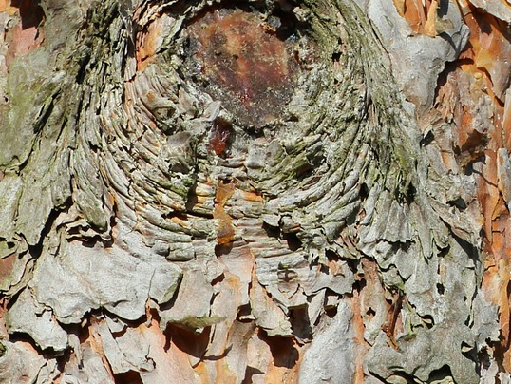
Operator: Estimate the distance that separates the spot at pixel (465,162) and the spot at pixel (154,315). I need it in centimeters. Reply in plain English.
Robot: roughly 10.3 cm
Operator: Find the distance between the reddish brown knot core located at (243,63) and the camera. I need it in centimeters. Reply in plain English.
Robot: Estimated at 52.7 cm.
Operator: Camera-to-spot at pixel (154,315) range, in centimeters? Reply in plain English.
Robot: Estimated at 51.1 cm.
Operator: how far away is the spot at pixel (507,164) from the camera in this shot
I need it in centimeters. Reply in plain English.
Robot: Somewhere near 54.0 cm.
